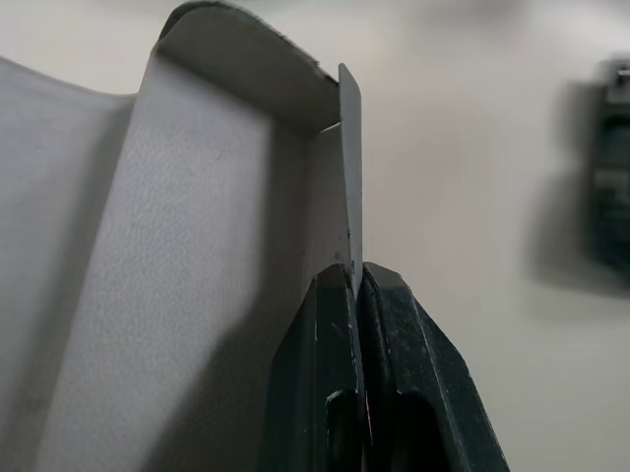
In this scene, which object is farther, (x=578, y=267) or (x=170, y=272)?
(x=578, y=267)

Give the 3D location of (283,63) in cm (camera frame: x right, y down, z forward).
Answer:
(-1.0, -5.2, 11.5)

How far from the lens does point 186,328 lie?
8.7 cm

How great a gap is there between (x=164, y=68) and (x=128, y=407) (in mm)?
96

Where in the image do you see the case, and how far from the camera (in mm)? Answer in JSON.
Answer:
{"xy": [196, 246], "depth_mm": 99}

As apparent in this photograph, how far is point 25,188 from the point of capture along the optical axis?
0.338 feet

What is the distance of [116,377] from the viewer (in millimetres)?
77

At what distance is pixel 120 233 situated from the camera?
0.091 metres

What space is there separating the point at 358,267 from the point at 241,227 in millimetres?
41

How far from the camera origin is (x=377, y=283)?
0.251ft

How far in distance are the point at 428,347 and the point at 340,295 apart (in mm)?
19

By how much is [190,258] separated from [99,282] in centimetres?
2.1

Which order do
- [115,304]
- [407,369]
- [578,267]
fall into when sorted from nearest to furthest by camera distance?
[407,369]
[115,304]
[578,267]

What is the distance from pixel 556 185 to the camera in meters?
0.176

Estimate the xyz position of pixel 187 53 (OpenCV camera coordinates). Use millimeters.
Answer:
(-39, -55, 114)

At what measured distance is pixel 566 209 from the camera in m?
0.168

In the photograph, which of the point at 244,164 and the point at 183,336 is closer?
the point at 183,336

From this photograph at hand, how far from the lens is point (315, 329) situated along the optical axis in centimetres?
6.7
